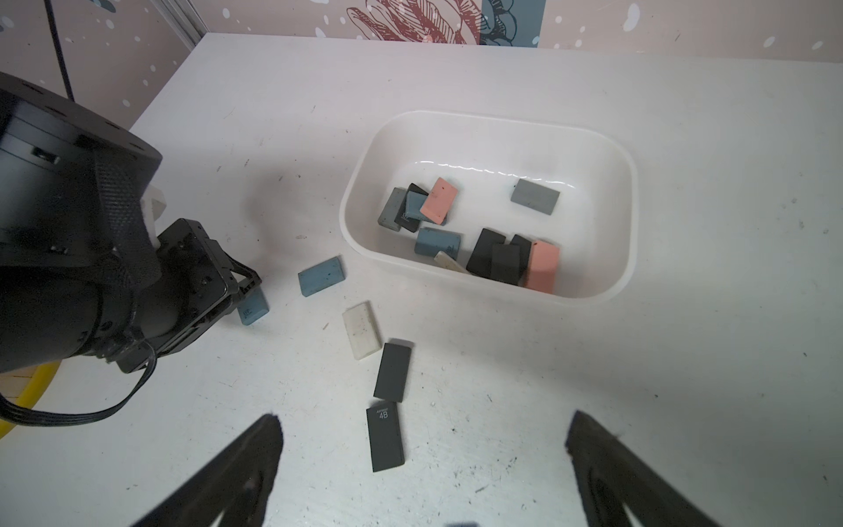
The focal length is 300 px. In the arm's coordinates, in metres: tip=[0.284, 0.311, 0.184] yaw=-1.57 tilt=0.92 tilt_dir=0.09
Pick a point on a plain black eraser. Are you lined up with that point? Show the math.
Plain black eraser: at (382, 416)
Where the gripper would land, going straight down: (448, 422)
Offset right in the picture ≈ -0.055 m
Offset up in the picture ≈ 0.004 m
Picture right, in the arm's axes = (cos(yaw), sin(yaw)) = (cos(-1.57), sin(-1.57)) = (0.001, -1.000)
Picture up, in the arm's axes = (-sin(yaw), cos(yaw)) = (1.000, 0.001)
Move = offset right × picture right + offset up × picture up = -0.055 × (0.001, -1.000) + 0.004 × (1.000, 0.001) = (0.004, 0.055) m
Target = tip + move = (0.284, 0.311) + (0.004, 0.055) = (0.288, 0.366) m
Length of the move = √(0.004² + 0.055²) = 0.055 m
Lined up (within 0.02 m)? 0.055 ≥ 0.02, so no
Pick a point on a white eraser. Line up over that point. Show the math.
White eraser: at (358, 319)
Where the gripper would land, going straight down: (448, 422)
Offset right in the picture ≈ -0.083 m
Offset up in the picture ≈ 0.082 m
Picture right, in the arm's axes = (cos(yaw), sin(yaw)) = (cos(-1.57), sin(-1.57)) = (0.001, -1.000)
Picture up, in the arm's axes = (-sin(yaw), cos(yaw)) = (1.000, 0.001)
Move = offset right × picture right + offset up × picture up = -0.083 × (0.001, -1.000) + 0.082 × (1.000, 0.001) = (0.082, 0.083) m
Target = tip + move = (0.284, 0.311) + (0.082, 0.083) = (0.366, 0.394) m
Length of the move = √(0.082² + 0.083²) = 0.117 m
Lined up already (within 0.02 m)? 0.117 ≥ 0.02, so no
